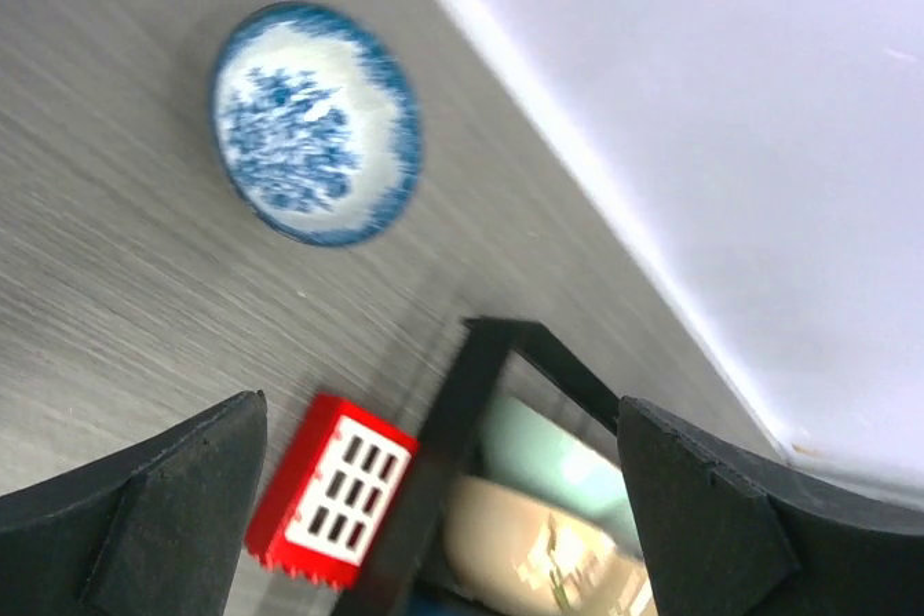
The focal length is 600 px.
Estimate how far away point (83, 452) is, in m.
0.287
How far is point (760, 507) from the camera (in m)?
0.081
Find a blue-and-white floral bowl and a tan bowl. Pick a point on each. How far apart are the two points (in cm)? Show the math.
Blue-and-white floral bowl: at (314, 104), depth ~ 33.6 cm
Tan bowl: at (500, 524), depth ~ 35.2 cm
Gap across the image ~ 26.5 cm
Depth gap = 35.2 - 33.6 = 1.6 cm
Straight-line distance = sqrt(gap across the image**2 + depth gap**2) = sqrt(26.5**2 + 1.6**2) = 26.5 cm
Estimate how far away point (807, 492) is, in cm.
8.4
